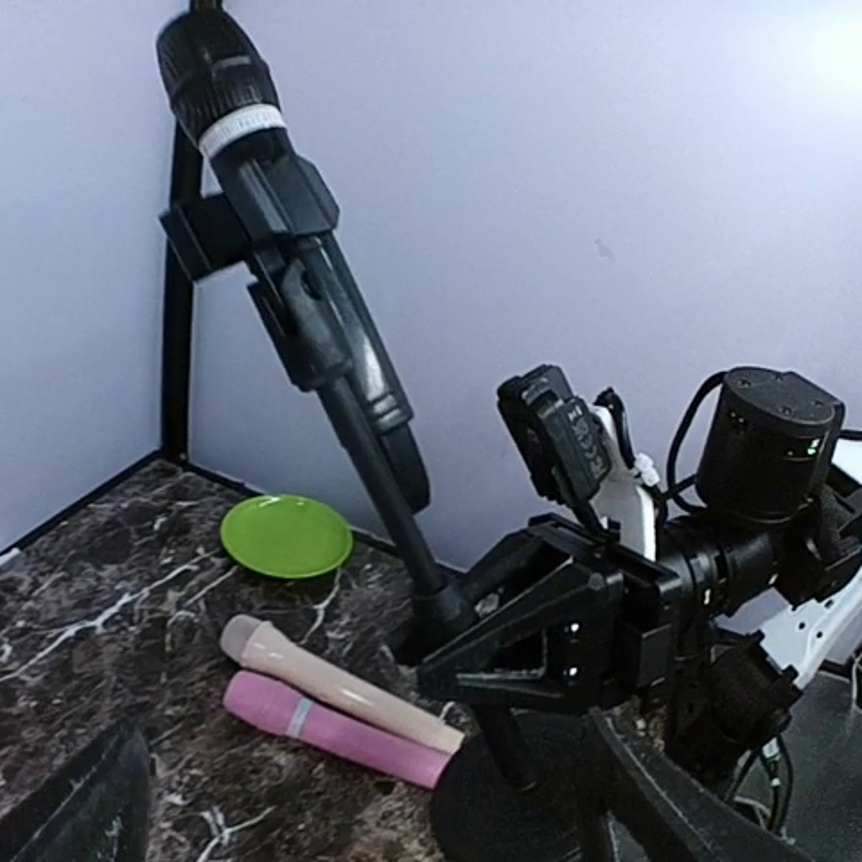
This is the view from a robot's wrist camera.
To fit around the green plate seen at 284,536, the fingers should spread 0.154m.
Of the two, the green plate seen at 284,536 and the microphone seen at 272,189, the one nearest the camera is the microphone.
